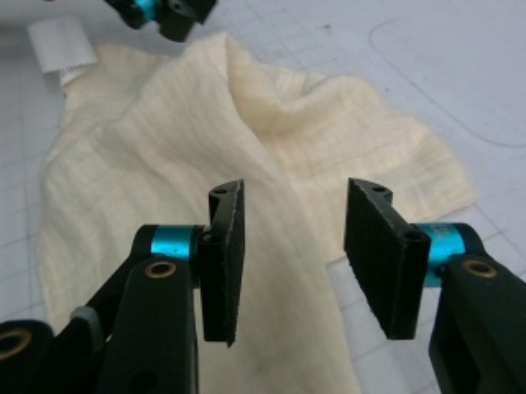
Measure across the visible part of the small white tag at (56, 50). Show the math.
Physical size ≈ 3.5 cm
Endpoints: (38, 58), (86, 38)
Size in the image = sqrt((86 - 38)^2 + (58 - 38)^2) = 52 px
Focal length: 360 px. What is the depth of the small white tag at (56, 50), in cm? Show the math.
Depth = focal length * physical size / size in the image = 360 * 3.5 / 52 = 24.2 cm
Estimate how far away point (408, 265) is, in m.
0.071
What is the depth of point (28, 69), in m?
0.269
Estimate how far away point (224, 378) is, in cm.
13.9
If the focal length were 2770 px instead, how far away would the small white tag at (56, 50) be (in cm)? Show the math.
Depth = focal length * physical size / size in the image = 2770 * 3.5 / 52 = 186.4 cm
